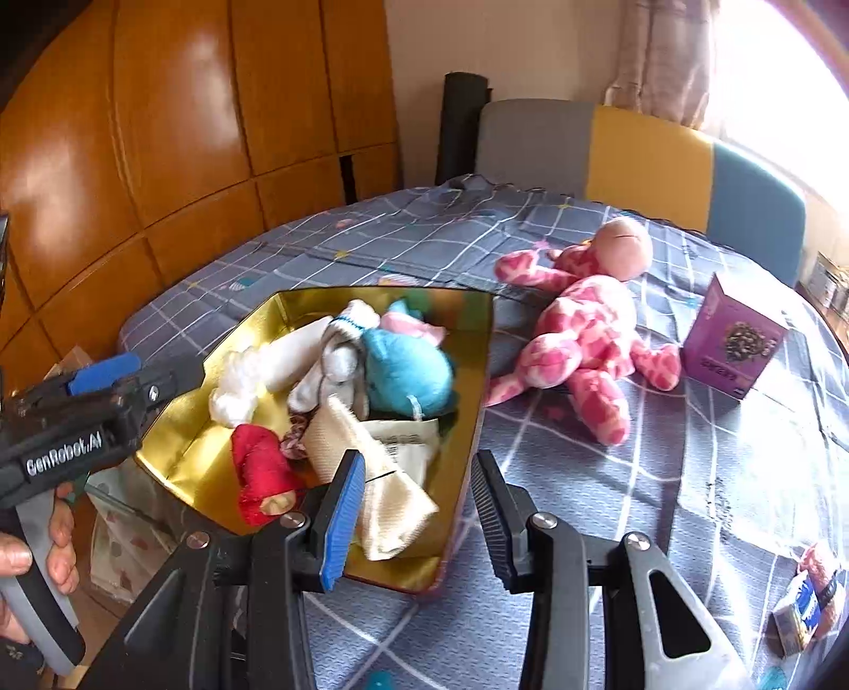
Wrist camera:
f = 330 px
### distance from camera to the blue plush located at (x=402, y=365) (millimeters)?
227

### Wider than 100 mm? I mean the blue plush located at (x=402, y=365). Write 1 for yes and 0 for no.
0

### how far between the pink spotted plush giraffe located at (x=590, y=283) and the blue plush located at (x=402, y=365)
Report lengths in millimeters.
189

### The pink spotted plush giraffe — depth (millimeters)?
262

